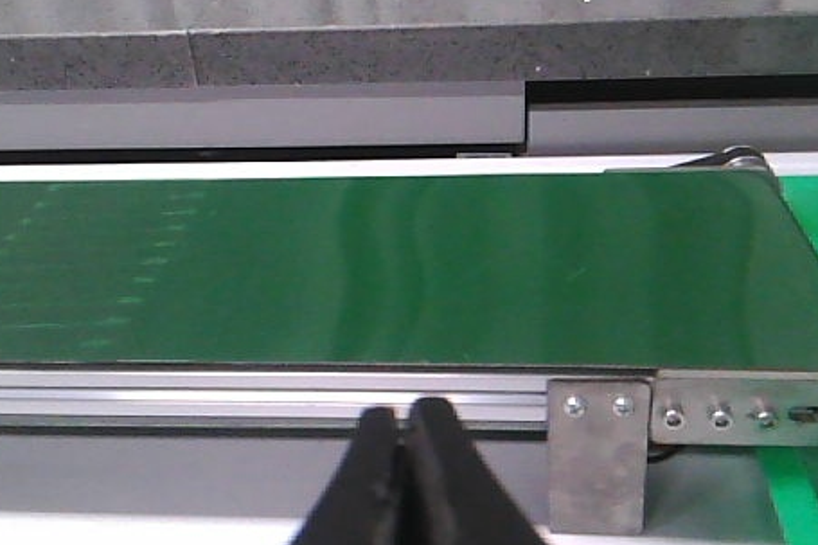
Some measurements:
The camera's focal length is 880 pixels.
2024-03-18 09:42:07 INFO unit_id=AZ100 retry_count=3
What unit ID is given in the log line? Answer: AZ100
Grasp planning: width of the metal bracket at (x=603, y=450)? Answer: 33 mm
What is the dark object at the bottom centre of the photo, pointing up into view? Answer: The gripper's fingers
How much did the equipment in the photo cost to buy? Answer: Can't tell from the photo
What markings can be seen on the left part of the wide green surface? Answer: There is a row of short, pale streaks or scuff marks on it.
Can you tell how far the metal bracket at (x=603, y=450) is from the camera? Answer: 299 mm
